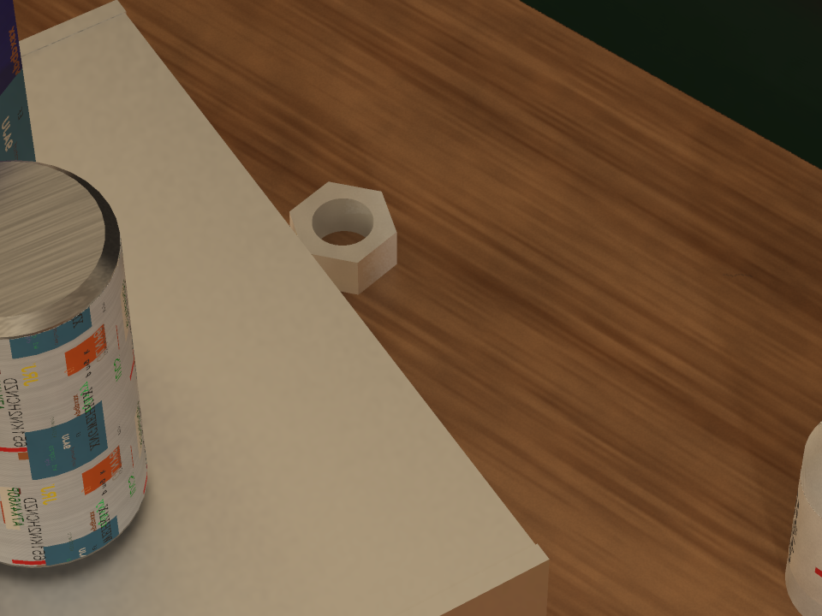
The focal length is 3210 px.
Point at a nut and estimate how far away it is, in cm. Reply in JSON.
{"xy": [350, 216], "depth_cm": 130.2}
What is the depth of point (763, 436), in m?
1.243
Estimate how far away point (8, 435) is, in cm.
93.1
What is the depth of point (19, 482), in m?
0.949
